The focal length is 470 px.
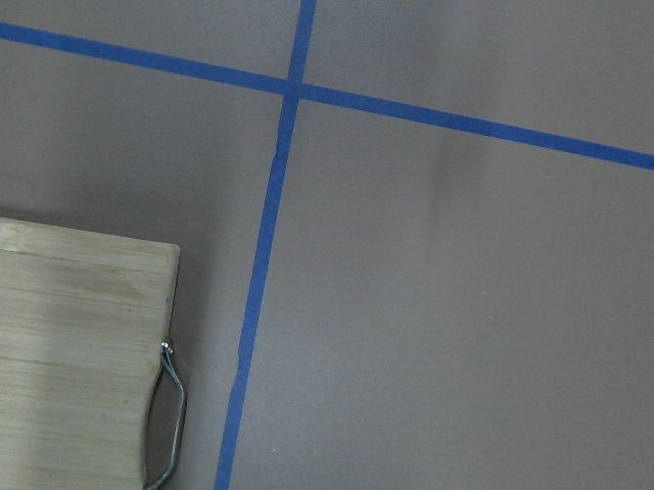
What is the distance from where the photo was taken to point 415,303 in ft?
1.076

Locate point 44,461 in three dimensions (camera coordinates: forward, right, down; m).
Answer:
(0.296, -0.179, 0.138)

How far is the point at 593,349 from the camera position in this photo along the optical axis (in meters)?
0.339

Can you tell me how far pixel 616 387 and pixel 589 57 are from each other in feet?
0.773

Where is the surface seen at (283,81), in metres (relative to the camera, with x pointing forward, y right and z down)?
(0.312, -0.030, -0.107)

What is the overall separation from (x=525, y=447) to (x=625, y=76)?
0.272 m

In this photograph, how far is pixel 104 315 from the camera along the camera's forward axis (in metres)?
0.295

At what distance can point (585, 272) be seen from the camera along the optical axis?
33.5cm

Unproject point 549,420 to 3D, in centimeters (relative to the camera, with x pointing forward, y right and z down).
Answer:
(34.0, 15.9, 12.7)

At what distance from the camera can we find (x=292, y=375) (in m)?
0.325

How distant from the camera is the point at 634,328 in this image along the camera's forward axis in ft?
1.115

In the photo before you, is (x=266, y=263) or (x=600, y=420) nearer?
(x=266, y=263)

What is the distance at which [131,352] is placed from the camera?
0.976 ft

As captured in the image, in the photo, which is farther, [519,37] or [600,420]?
[600,420]

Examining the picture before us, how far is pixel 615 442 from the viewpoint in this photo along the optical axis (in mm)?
344

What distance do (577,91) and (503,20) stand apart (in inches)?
2.80

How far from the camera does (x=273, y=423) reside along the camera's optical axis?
0.326 meters

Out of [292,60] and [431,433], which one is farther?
[431,433]

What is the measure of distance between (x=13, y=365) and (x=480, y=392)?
308 millimetres

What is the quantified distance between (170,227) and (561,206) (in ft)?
0.882
